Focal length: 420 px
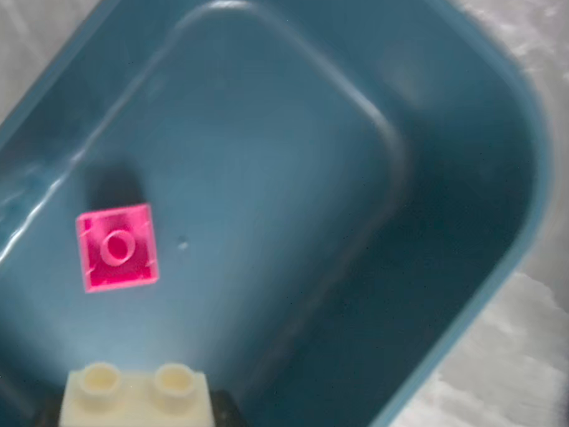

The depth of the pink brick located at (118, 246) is 175 mm.
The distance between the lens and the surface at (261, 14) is 205 mm.
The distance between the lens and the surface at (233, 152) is 207 mm.
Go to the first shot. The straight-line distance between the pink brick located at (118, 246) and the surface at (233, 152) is 71 mm.
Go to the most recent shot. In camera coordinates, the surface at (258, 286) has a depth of 215 mm.
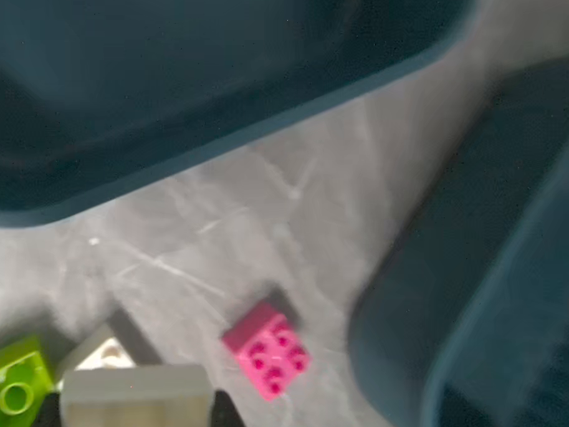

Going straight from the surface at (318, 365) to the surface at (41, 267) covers 166 mm.
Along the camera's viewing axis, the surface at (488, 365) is 329 mm out.
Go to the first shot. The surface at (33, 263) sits 179 mm from the camera.
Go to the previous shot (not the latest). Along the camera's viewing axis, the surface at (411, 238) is 208 mm out.
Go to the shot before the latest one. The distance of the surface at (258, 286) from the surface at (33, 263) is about 111 mm.
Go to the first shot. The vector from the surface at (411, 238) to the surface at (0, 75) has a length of 204 mm.
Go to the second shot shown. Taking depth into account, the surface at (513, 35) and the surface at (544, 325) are 174 mm apart.
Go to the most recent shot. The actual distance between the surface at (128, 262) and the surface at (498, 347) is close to 249 mm.
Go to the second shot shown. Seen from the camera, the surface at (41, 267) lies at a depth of 175 mm.
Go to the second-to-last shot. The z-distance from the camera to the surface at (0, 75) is 173 mm.
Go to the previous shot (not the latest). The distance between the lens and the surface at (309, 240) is 221 mm.
